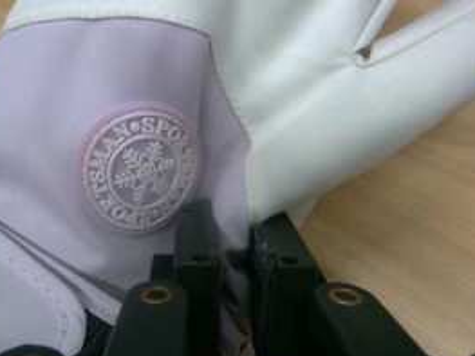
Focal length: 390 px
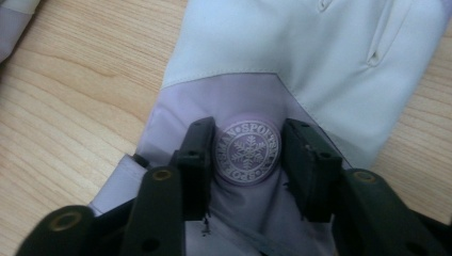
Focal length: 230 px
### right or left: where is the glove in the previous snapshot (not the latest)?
left

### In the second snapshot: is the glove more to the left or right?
right

